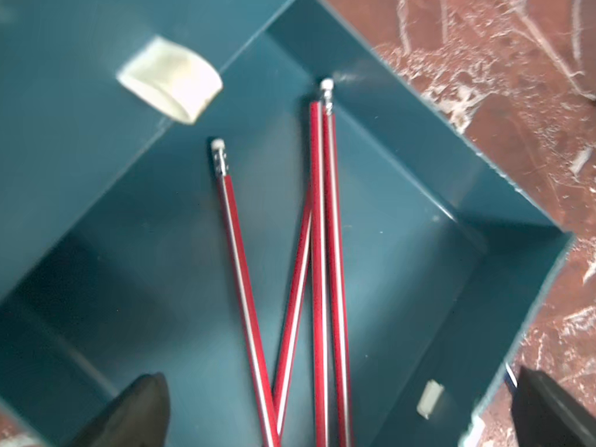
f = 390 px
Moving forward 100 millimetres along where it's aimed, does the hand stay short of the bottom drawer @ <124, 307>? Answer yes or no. No.
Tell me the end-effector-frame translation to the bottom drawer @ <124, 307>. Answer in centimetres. The hand-frame displacement from the fingertips to the bottom drawer @ <124, 307> is 10.0 centimetres left, 5.0 centimetres down and 7.3 centimetres forward.
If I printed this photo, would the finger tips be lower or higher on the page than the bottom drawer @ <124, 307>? In the photo, the finger tips appear lower than the bottom drawer @ <124, 307>.
